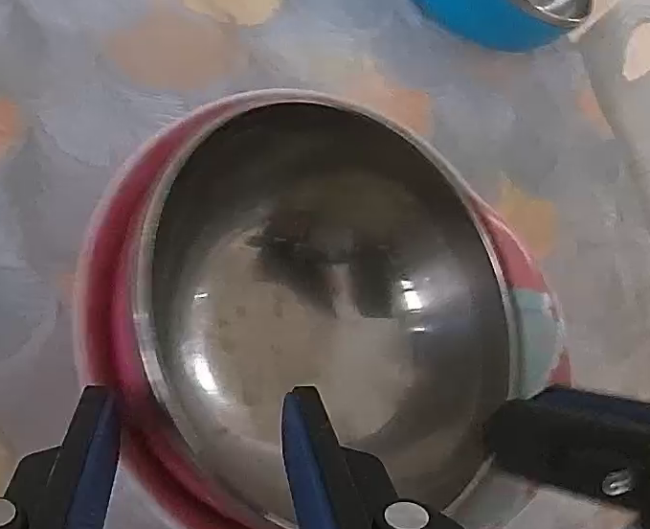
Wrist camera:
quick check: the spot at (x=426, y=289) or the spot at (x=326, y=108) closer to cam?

the spot at (x=326, y=108)

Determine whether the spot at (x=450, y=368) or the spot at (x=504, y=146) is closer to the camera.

the spot at (x=450, y=368)

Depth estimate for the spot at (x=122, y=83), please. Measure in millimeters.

214 mm

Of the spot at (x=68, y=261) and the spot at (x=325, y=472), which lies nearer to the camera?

the spot at (x=325, y=472)

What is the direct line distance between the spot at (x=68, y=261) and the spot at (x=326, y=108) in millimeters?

102 mm

